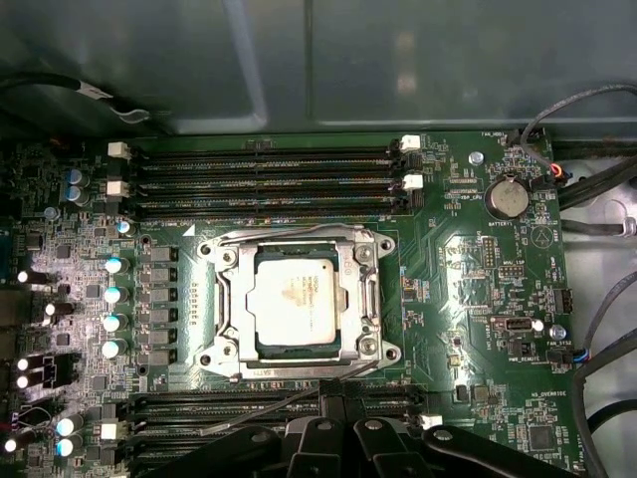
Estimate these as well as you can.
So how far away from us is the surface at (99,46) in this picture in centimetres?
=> about 14.6 cm
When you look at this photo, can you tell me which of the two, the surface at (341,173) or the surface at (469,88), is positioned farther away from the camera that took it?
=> the surface at (341,173)
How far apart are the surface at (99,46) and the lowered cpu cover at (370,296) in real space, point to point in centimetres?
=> about 15.6 cm
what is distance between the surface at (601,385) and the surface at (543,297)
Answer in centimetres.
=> about 6.2 cm
